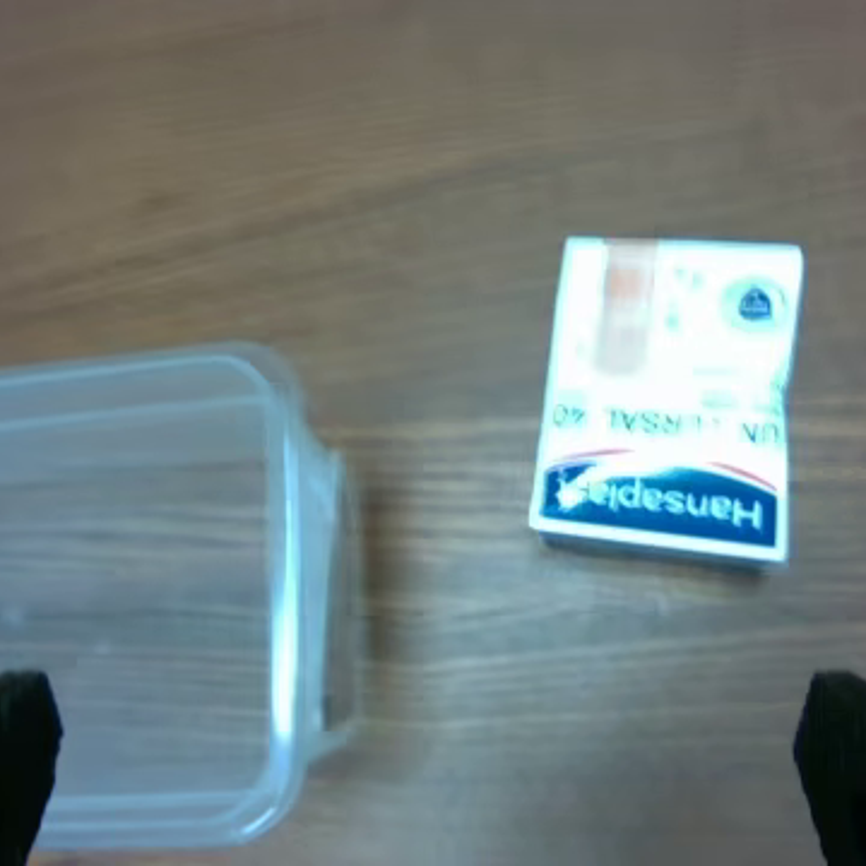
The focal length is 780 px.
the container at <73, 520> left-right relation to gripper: Left
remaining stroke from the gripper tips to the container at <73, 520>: 22 centimetres
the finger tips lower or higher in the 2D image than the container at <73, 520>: Lower
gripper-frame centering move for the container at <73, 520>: Left 15 centimetres and down 10 centimetres
